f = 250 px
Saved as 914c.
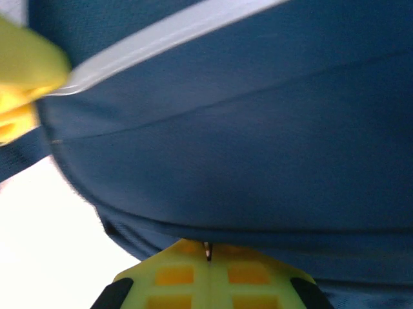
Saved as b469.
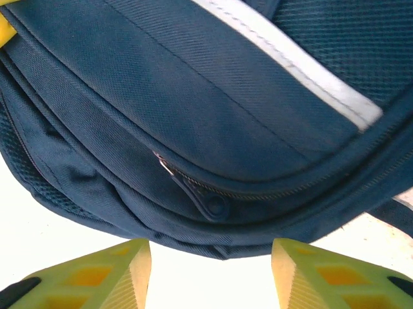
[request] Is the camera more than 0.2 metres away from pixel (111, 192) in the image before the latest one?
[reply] No
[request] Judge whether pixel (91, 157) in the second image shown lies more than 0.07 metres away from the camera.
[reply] Yes
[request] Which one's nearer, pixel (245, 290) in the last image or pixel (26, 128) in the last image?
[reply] pixel (26, 128) in the last image
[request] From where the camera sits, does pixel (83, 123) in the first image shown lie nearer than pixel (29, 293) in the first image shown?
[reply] Yes
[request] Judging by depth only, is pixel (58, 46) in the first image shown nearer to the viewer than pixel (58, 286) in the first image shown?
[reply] Yes
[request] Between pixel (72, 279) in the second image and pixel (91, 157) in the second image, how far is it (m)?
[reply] 0.085
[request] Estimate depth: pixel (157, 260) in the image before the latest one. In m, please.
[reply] 0.072
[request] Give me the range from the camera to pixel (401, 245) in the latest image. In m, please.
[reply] 0.217
